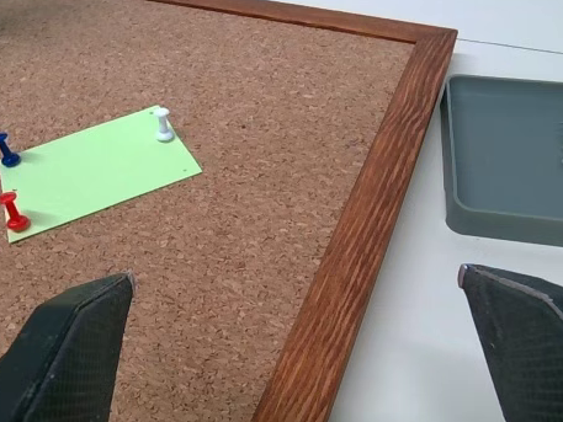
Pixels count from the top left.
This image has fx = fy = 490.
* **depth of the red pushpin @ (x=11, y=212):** 16.8 cm
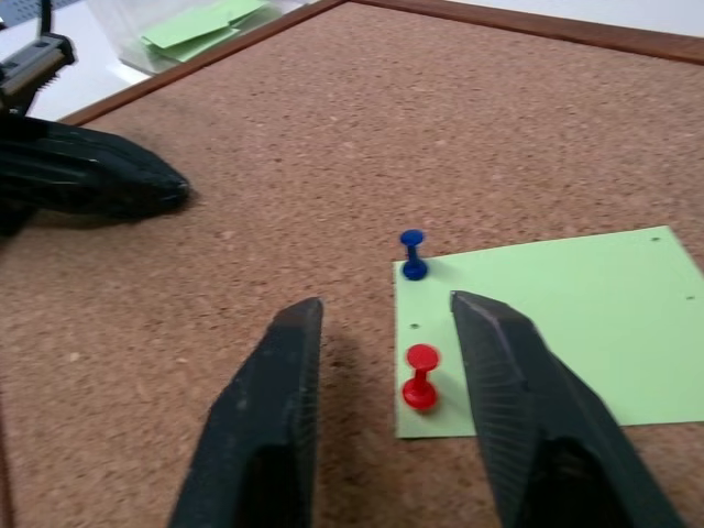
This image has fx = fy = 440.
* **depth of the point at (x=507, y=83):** 18.2 cm
